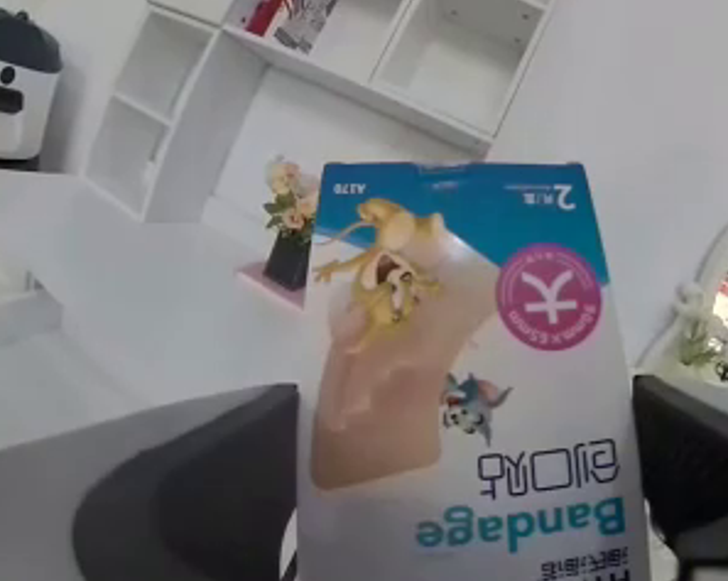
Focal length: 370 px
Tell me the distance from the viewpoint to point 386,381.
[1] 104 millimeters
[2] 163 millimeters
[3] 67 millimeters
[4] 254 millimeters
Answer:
[1] 104 millimeters
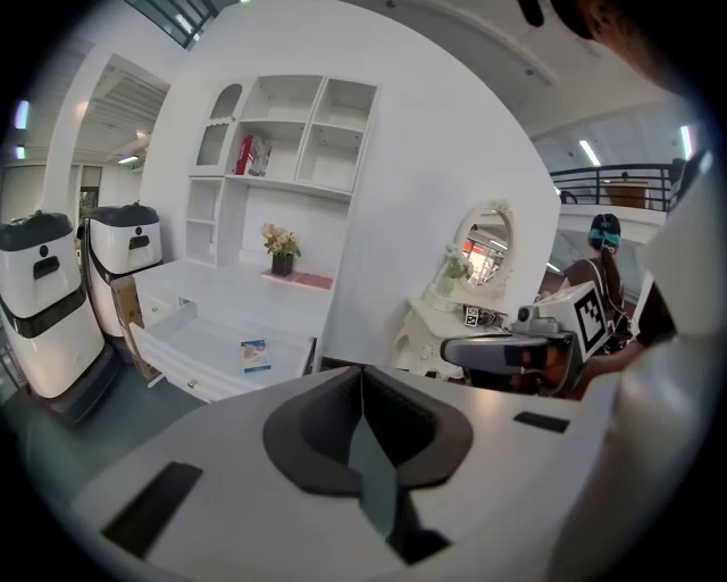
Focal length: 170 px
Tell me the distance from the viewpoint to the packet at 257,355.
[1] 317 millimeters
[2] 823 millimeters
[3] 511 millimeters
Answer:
[3] 511 millimeters
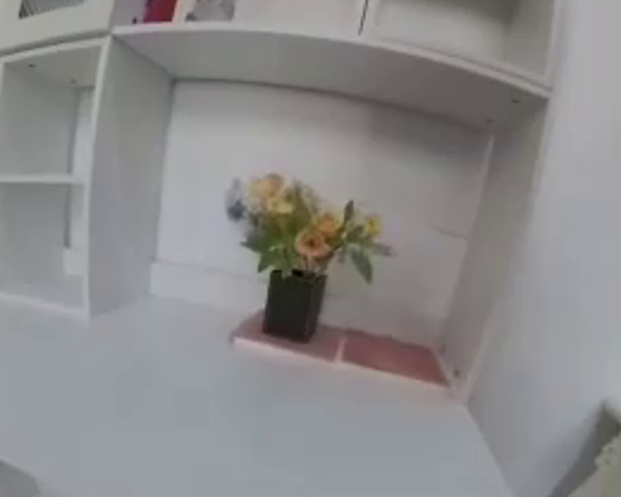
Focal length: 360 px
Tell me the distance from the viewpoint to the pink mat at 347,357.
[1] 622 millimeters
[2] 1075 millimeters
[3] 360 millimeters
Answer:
[1] 622 millimeters
